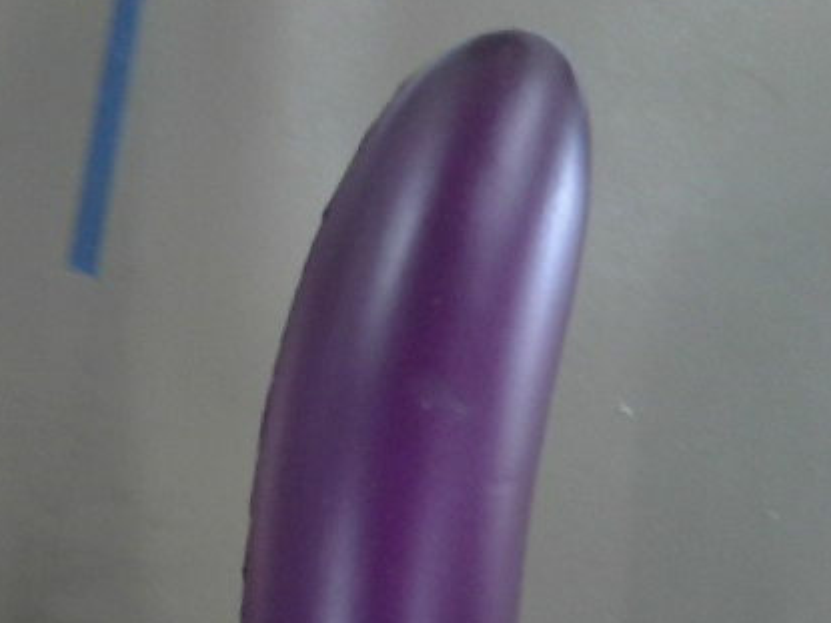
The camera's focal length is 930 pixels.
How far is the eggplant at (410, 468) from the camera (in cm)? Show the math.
Physical span ≈ 3.1 cm
Endpoints: (261, 448), (532, 485)
Span in pixels = √((532 − 261)² + (485 − 448)²) = 274 px
Depth = focal length × physical span ÷ span in pixels = 930 × 3.1 ÷ 274 = 10.5 cm
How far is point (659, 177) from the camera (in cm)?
34.0
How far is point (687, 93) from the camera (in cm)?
34.9
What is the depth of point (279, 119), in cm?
32.4
